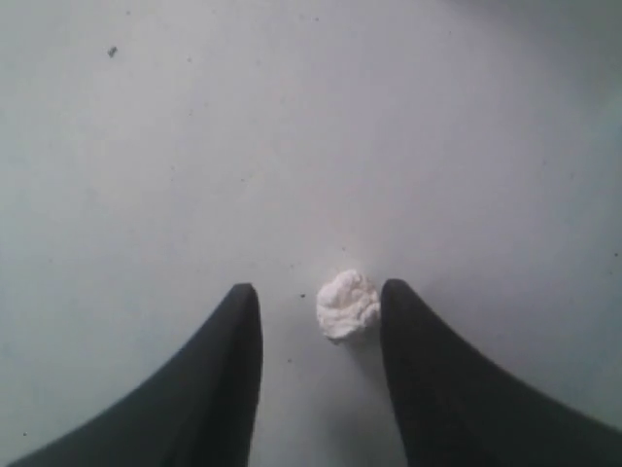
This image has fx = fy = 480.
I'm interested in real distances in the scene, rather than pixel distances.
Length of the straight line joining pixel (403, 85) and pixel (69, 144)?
10.1 centimetres.

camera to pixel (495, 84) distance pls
13.6 centimetres.

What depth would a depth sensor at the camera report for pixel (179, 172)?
14.2 centimetres.

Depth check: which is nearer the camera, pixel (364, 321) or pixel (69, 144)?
Pixel (364, 321).

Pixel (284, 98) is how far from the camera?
14.1 centimetres.

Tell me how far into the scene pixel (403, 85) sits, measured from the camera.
13.8 centimetres.

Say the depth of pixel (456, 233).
13.5 centimetres.

